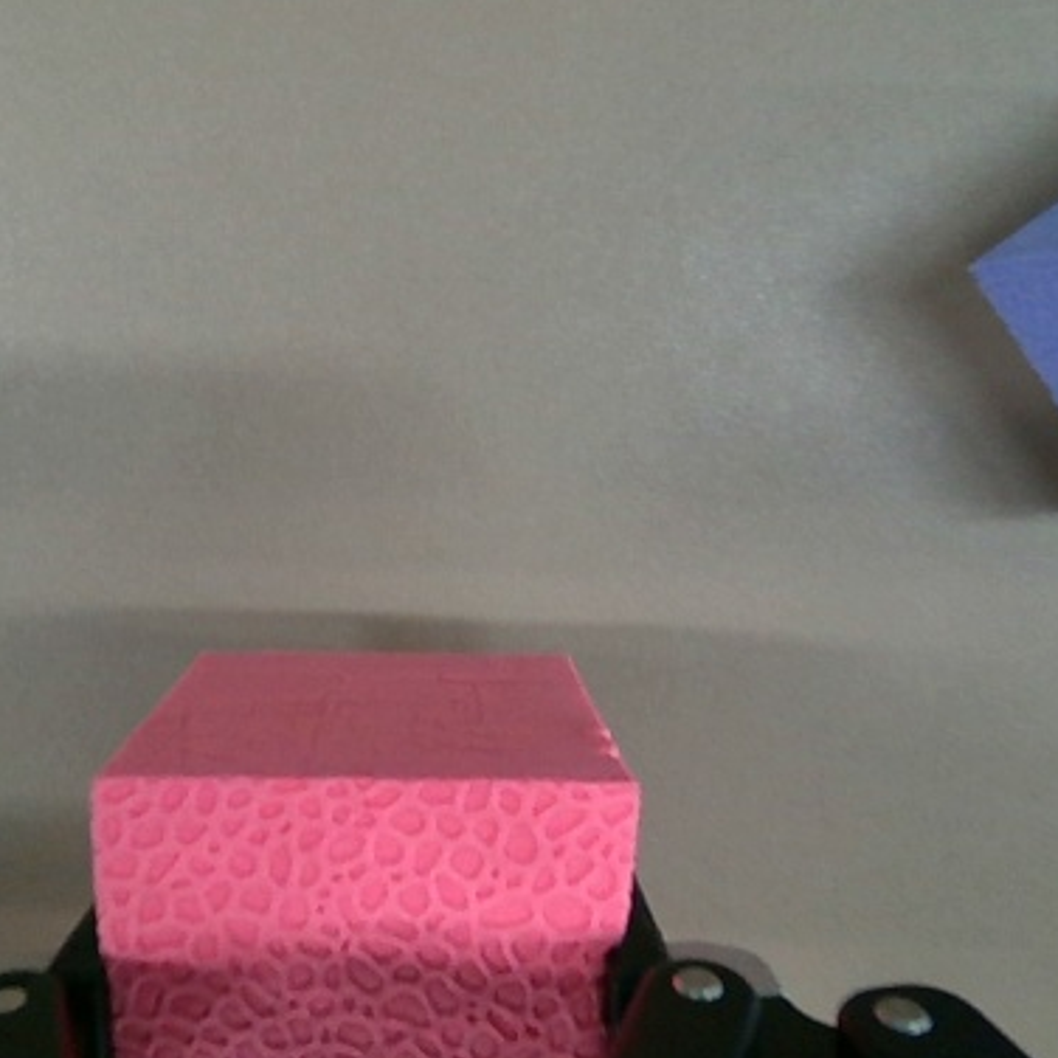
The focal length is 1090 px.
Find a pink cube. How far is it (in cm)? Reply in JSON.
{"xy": [364, 859], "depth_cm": 11.9}
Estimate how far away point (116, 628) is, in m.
0.226
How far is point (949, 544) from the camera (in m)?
0.220
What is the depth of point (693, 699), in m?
0.227
